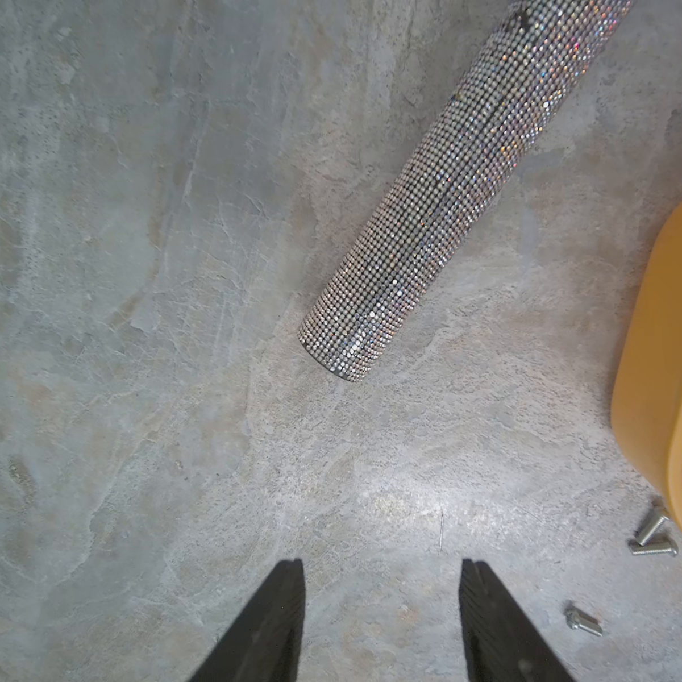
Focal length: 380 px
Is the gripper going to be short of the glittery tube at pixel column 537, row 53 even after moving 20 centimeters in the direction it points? No.
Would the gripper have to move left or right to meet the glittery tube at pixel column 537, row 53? right
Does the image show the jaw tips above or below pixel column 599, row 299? Below.
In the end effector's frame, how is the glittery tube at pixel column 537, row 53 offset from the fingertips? Right 5.5 centimeters, up 11.7 centimeters, forward 10.6 centimeters.
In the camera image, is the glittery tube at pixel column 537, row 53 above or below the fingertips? Above.
